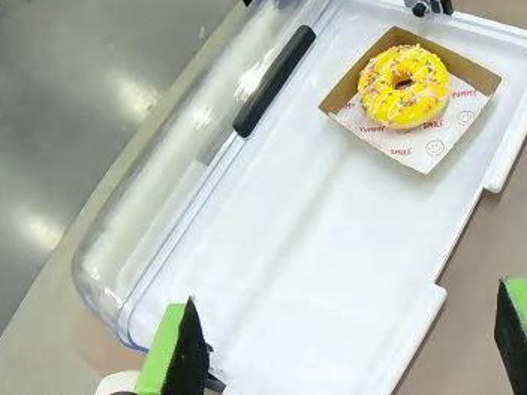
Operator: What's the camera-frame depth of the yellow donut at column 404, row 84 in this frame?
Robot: It's 54.9 centimetres away.
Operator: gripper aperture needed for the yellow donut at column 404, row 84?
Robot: Just about 9.2 centimetres.
